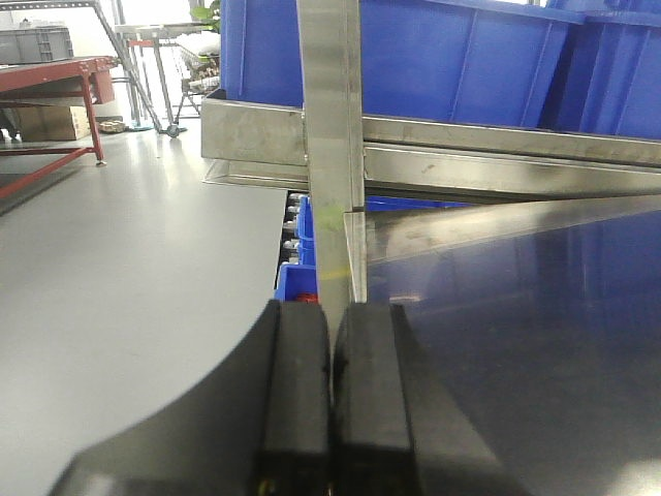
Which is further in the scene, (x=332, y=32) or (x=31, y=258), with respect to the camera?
(x=31, y=258)

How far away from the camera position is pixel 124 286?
6.904 feet

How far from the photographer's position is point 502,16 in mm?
639

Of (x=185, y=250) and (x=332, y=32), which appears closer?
(x=332, y=32)

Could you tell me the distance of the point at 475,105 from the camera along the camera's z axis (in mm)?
677

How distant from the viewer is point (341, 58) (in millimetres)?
530

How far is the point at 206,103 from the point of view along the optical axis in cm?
61.2

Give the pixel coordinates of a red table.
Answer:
[51,79]

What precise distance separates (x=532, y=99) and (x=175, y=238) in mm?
2139

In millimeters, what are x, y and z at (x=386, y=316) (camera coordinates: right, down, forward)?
(14, 19, 106)

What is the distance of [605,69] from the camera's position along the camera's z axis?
658 mm

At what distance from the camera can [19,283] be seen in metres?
2.125

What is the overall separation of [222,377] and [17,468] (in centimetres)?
152.3

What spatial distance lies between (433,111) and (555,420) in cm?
48.4

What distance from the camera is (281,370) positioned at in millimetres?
91

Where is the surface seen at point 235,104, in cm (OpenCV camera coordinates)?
(-9.7, -14.2, 60.5)

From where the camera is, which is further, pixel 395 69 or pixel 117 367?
pixel 117 367

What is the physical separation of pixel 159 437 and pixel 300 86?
61.7 cm
